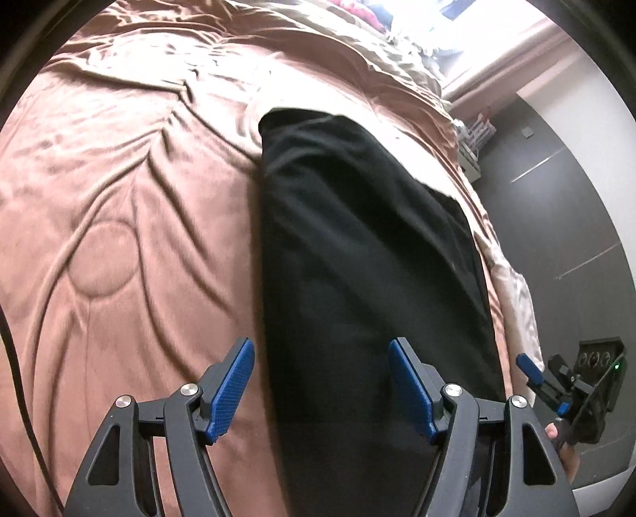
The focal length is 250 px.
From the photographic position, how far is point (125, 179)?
12.7cm

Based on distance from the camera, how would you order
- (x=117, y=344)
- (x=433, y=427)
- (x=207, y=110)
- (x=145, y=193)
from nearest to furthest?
(x=433, y=427) < (x=117, y=344) < (x=145, y=193) < (x=207, y=110)

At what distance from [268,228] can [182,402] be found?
0.337ft

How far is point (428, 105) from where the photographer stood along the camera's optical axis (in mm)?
579

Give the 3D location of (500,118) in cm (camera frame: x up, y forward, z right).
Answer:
(116.5, 116.0, 134.0)

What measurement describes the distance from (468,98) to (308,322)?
5.818 ft

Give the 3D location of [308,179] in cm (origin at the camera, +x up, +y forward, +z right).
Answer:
(5.9, 14.4, -0.7)

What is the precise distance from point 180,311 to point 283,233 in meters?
0.07

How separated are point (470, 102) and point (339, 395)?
5.962 feet

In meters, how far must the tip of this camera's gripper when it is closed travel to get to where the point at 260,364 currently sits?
0.04

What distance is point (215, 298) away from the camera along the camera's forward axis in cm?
13.8

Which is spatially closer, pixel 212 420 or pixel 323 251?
pixel 212 420

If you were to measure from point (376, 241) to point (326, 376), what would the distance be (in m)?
0.08

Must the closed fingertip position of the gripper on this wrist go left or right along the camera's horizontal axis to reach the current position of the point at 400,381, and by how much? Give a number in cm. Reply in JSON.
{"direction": "right", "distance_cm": 3.6}

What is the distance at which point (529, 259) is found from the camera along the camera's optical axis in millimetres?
1082

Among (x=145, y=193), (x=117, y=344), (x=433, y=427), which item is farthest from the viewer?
(x=145, y=193)

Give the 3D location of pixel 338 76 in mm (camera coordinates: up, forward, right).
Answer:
(494, 463, 46)

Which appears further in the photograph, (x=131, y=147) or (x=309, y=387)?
(x=131, y=147)

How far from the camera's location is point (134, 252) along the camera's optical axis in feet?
0.39

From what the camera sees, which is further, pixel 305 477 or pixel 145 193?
pixel 145 193

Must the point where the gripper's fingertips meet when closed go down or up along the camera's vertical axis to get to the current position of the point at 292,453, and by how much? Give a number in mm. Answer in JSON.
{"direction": "down", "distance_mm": 60}

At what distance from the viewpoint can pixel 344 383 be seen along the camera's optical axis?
4.26 inches

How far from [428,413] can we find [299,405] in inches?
2.54

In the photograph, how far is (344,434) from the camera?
100 millimetres

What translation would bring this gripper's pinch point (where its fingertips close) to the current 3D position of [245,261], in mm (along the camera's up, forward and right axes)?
(44, 29, -49)

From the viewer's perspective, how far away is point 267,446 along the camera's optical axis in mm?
117

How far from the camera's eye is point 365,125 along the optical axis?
1.288 feet
